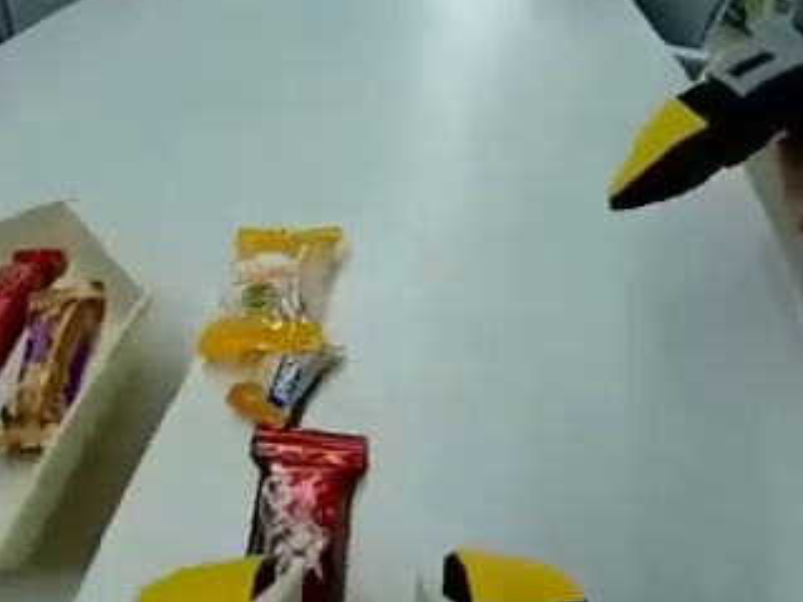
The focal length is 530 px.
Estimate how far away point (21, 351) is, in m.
0.207
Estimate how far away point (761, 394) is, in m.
0.165
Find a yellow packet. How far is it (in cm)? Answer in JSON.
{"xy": [273, 308], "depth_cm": 19.8}
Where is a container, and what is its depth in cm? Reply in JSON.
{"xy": [3, 537], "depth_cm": 12.3}
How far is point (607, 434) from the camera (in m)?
0.166
